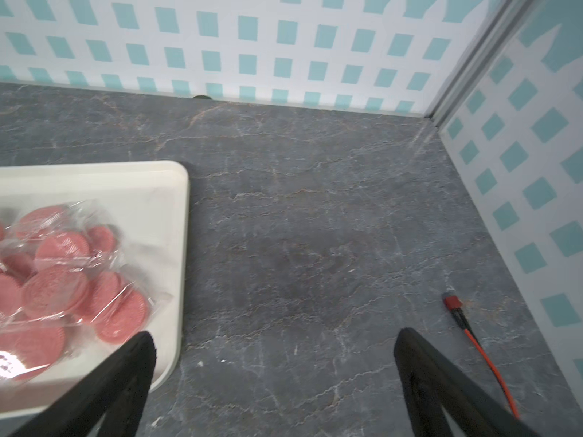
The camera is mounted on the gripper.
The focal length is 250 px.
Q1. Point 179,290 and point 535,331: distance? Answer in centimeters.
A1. 37.1 centimeters

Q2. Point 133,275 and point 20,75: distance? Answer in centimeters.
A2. 46.3 centimeters

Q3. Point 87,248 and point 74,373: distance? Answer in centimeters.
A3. 10.1 centimeters

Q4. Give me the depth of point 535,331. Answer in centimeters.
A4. 28.7 centimeters

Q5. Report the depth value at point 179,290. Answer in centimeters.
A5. 21.9 centimeters

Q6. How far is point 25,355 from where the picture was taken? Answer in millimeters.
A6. 177 millimeters

